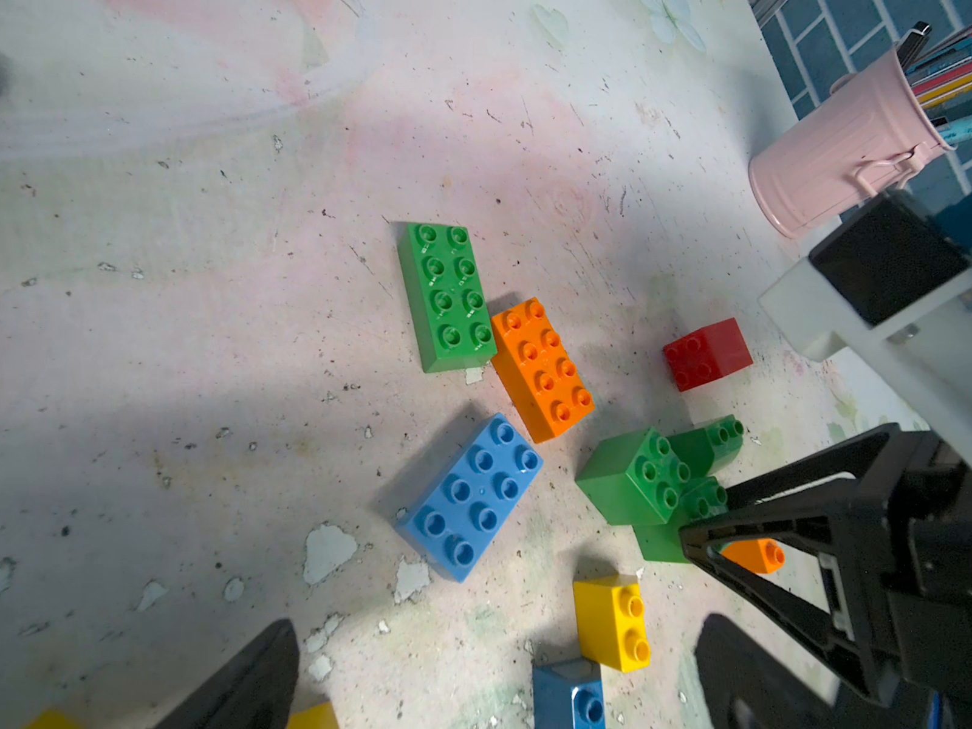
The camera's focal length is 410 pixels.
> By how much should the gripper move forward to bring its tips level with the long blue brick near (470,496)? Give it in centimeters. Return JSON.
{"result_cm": 6.8}
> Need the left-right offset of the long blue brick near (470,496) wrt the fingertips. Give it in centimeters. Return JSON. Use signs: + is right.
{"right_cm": -1.1}
